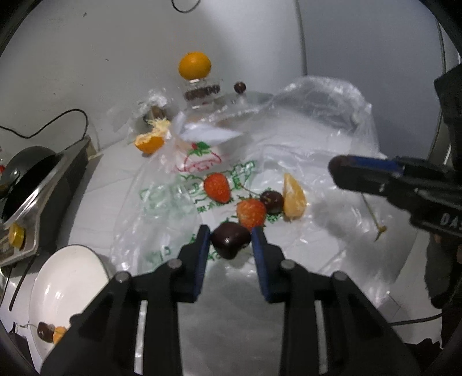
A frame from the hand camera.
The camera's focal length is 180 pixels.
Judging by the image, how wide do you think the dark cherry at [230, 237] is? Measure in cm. The span of the dark cherry at [230, 237] from edge to edge is 2.4 centimeters.
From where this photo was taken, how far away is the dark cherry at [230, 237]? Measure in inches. The dark cherry at [230, 237] sits 4.4 inches from the camera.
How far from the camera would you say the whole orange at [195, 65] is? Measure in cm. The whole orange at [195, 65] sits 39.0 centimeters from the camera.
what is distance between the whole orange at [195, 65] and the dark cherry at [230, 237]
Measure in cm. The whole orange at [195, 65] and the dark cherry at [230, 237] sit about 46.2 centimeters from each other.
